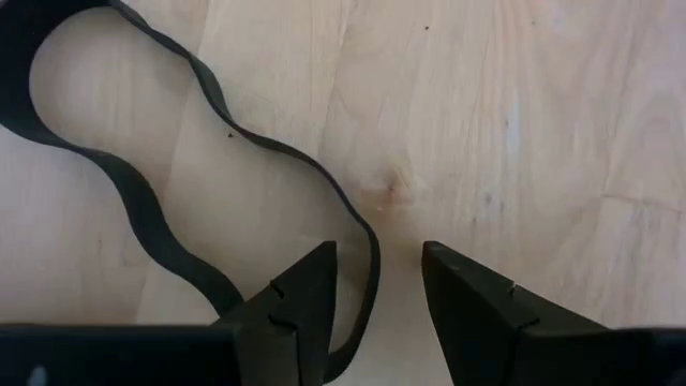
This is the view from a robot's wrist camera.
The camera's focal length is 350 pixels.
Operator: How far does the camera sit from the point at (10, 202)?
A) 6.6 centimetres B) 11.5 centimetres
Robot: B) 11.5 centimetres
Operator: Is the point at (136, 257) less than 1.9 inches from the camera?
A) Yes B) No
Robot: B) No
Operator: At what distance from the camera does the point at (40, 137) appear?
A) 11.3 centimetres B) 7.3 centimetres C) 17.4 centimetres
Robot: A) 11.3 centimetres
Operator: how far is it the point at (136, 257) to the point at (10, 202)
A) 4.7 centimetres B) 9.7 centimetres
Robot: A) 4.7 centimetres
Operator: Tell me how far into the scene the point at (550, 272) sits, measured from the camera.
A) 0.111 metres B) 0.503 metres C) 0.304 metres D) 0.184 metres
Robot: A) 0.111 metres
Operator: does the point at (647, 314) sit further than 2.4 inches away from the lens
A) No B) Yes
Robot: B) Yes
